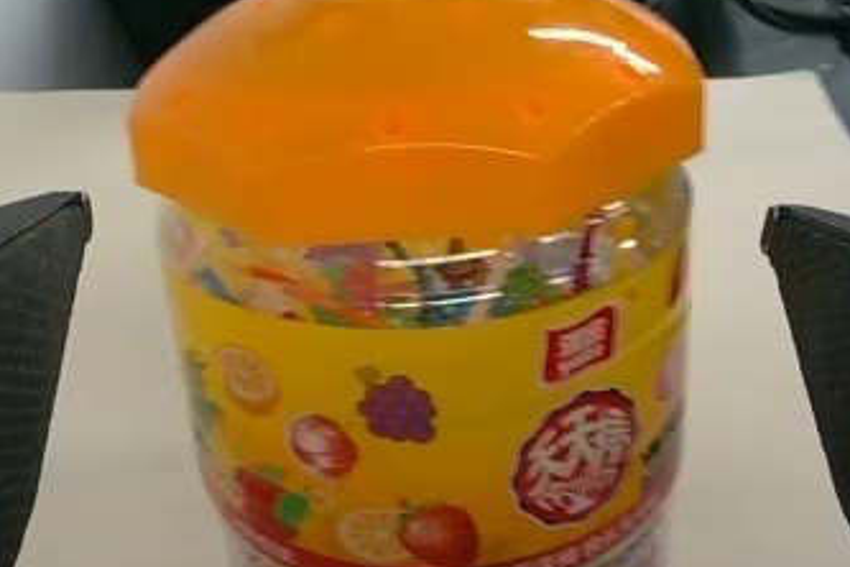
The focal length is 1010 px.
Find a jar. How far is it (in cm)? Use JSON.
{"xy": [430, 374], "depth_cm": 21.2}
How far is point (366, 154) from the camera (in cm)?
20.0
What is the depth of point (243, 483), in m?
0.246
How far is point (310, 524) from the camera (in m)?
0.238
